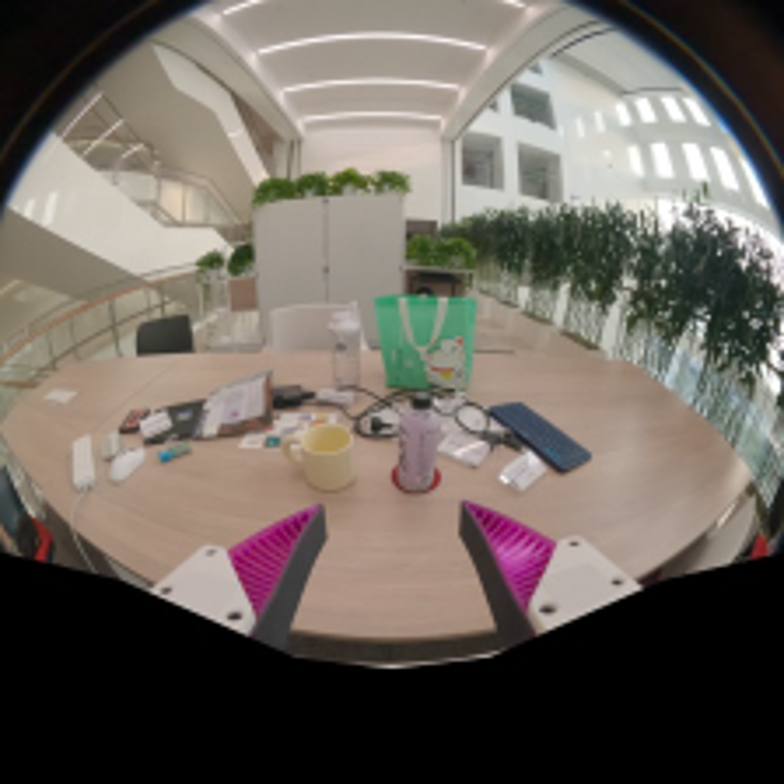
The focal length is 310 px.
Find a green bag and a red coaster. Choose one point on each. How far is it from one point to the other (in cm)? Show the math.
Green bag: at (425, 341), depth ≈ 81.1 cm
Red coaster: at (435, 484), depth ≈ 52.9 cm
Offset across the image ≈ 30.1 cm
Depth offset = 81.1 − 52.9 = 28.2 cm
Total distance = √(offset across the image² + depth offset²) = √(30.1² + 28.2²) = 41.2 cm
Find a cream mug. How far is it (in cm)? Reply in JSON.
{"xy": [323, 456], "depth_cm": 47.1}
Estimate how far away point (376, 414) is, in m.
0.738
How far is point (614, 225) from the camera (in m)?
1.970
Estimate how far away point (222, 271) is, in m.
2.910
